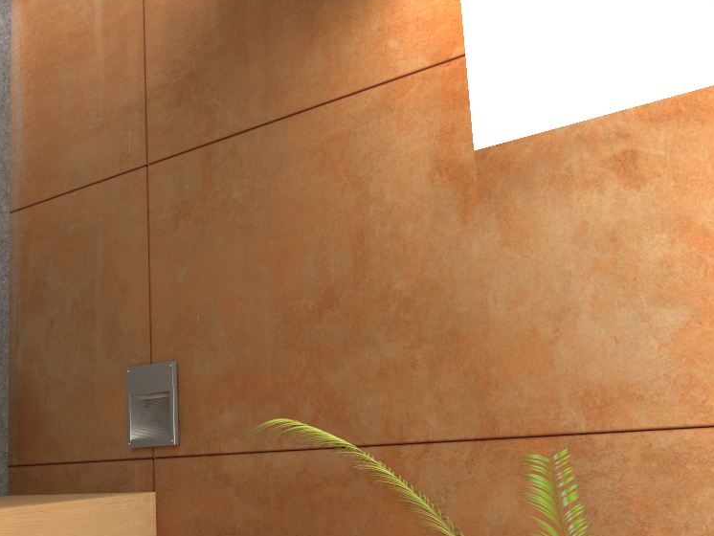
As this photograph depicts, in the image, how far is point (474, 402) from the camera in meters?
2.05

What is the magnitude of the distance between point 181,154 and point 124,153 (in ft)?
0.93

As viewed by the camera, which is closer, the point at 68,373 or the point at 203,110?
the point at 203,110

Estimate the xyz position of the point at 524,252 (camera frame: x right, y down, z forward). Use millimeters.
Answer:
(400, -37, 2029)

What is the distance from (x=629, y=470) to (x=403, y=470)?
57cm

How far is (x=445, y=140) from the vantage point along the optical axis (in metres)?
2.20

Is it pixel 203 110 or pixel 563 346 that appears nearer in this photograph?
pixel 563 346

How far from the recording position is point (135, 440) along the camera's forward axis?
2.70 m

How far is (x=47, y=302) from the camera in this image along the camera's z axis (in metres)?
3.09

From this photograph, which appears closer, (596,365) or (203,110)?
(596,365)

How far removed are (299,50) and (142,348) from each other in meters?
1.08

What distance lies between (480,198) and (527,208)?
0.43 ft

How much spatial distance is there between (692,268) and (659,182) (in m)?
0.20

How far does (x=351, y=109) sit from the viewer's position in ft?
7.84

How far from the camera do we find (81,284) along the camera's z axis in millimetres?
2990

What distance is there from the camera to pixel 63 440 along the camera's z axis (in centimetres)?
294

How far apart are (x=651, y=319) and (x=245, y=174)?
1297mm

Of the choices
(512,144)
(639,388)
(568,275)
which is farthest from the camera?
(512,144)

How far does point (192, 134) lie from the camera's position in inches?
108

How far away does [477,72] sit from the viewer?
2.24m

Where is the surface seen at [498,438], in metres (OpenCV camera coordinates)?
(0.33, 0.41, 2.00)

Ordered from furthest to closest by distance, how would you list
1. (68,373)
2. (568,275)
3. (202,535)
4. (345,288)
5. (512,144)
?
(68,373), (202,535), (345,288), (512,144), (568,275)

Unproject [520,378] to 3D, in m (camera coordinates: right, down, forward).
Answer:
(0.38, 0.26, 1.99)
